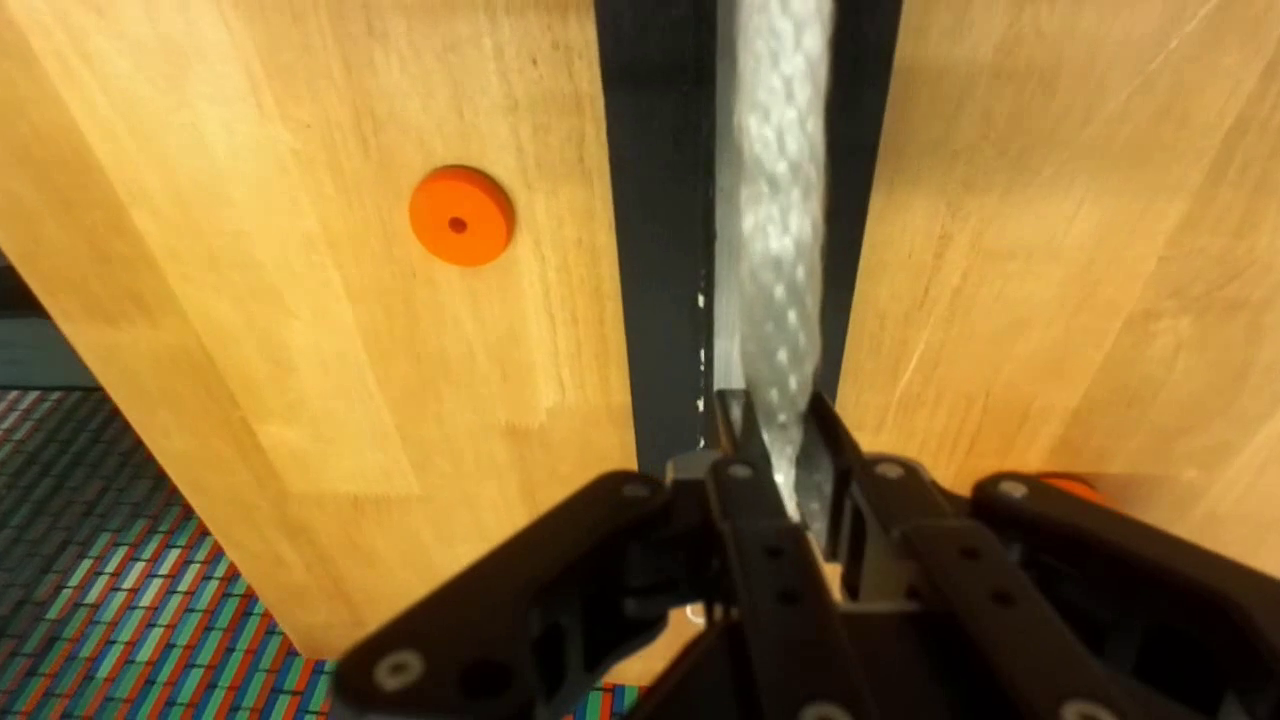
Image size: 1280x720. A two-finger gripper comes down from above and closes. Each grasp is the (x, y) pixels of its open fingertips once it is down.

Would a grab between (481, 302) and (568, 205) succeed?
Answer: No

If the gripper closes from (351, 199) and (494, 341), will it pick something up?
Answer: No

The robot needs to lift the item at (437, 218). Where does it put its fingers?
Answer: [[389, 173], [536, 252]]

